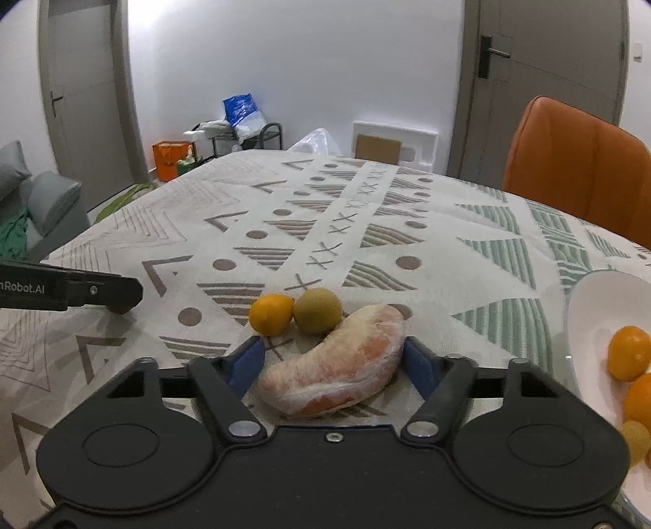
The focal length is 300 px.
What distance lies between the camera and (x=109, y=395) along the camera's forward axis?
6.0 cm

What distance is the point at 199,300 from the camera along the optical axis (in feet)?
0.624

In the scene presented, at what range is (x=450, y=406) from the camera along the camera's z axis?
6.4 cm

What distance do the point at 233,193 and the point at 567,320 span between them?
0.331m

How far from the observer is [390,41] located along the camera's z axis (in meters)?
1.187

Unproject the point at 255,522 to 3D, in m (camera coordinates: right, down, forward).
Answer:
(-0.012, 0.038, 0.033)

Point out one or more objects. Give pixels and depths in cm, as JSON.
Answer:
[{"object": "wrapped pomelo wedge", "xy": [338, 366], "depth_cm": 14.0}]

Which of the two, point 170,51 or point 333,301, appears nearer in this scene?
point 333,301

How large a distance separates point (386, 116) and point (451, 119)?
34.3cm

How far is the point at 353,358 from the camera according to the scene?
14.3cm

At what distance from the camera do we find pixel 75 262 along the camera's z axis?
8.67 inches

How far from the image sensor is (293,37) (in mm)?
1337

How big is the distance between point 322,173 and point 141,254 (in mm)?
237

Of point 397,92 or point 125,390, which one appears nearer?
point 125,390

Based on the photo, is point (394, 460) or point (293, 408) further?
point (293, 408)

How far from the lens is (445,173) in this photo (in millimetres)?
1478

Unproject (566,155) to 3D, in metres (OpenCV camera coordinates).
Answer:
(0.475, -0.232, 0.453)

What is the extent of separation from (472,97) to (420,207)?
1.318 metres
